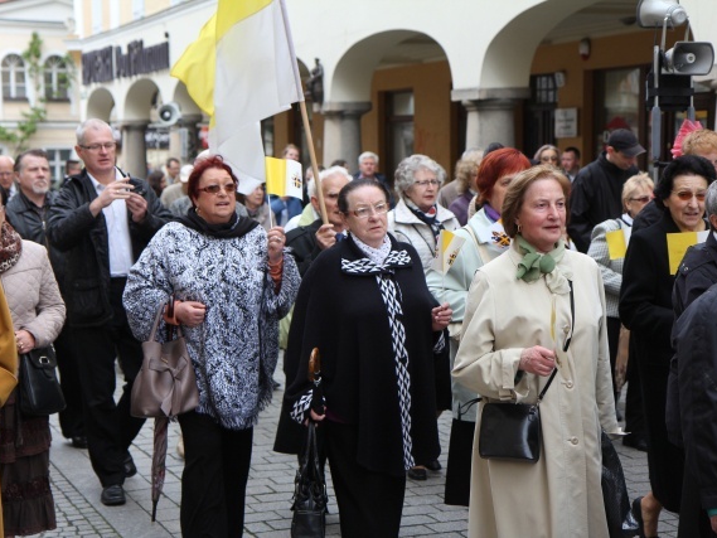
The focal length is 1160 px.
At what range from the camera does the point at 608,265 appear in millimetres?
7963

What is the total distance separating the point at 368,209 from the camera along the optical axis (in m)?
5.00

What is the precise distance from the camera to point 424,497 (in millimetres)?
6804

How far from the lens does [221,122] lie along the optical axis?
20.4 feet

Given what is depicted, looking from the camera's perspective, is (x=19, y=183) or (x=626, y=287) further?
(x=19, y=183)

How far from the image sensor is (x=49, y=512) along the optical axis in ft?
18.7

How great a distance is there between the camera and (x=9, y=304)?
571cm

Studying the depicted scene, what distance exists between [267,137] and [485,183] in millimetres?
24780

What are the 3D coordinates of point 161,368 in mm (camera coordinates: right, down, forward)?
(-883, 447, 5204)

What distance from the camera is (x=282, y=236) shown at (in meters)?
5.37

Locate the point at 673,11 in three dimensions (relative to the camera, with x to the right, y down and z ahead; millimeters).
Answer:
(2683, -2189, 9897)

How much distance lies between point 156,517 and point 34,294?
1.52 metres

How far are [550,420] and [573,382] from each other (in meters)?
0.17

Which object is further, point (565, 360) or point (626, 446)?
point (626, 446)

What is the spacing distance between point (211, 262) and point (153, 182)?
14557 mm

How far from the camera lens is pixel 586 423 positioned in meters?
4.34

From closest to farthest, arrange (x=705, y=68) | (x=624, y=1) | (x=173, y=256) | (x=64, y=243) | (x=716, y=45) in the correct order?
1. (x=173, y=256)
2. (x=64, y=243)
3. (x=705, y=68)
4. (x=716, y=45)
5. (x=624, y=1)

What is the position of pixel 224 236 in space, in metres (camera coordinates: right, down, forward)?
(-0.61, -0.15, 5.33)

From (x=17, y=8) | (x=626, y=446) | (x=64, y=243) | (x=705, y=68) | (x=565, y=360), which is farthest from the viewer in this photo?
(x=17, y=8)

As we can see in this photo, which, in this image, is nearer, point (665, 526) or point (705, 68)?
point (665, 526)

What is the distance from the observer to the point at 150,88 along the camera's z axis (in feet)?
99.2

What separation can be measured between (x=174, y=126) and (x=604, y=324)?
2354 cm

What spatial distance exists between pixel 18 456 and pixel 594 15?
12.9 meters
